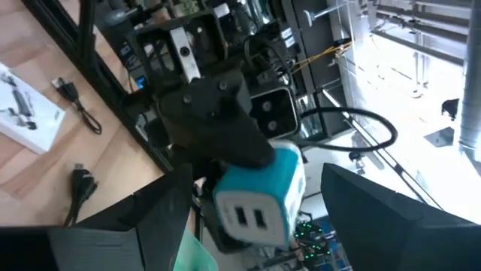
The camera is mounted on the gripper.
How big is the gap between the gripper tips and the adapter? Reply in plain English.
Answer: I estimate 0.015 m.
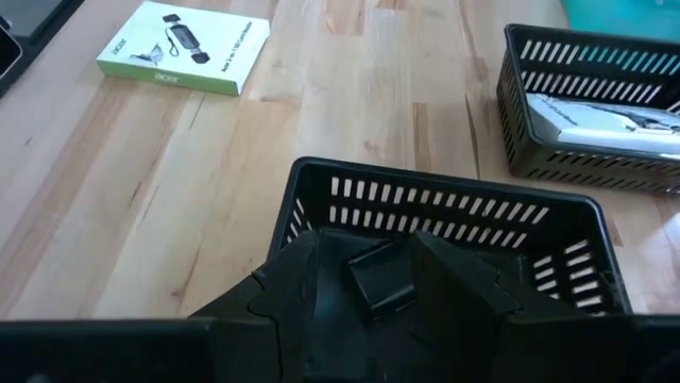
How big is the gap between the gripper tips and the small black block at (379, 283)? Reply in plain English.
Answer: I estimate 0.069 m.
